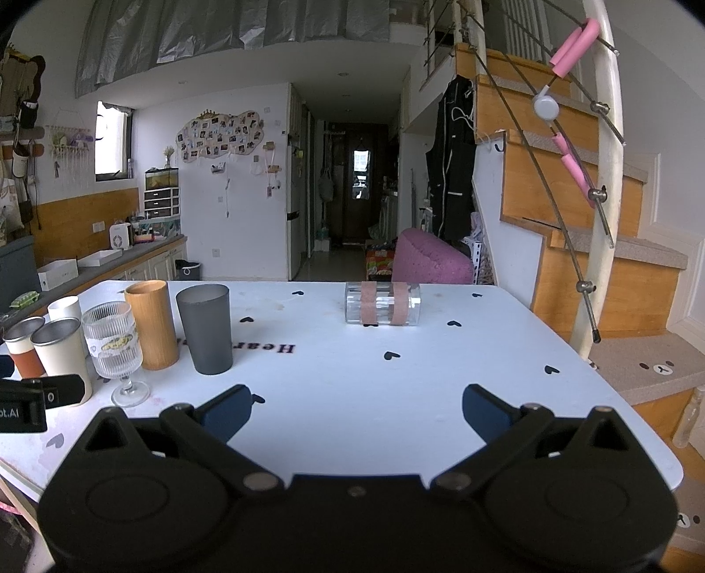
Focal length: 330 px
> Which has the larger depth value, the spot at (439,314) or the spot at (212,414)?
spot at (439,314)
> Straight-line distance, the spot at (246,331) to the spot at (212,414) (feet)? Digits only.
1.6
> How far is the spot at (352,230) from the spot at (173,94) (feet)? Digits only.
10.0
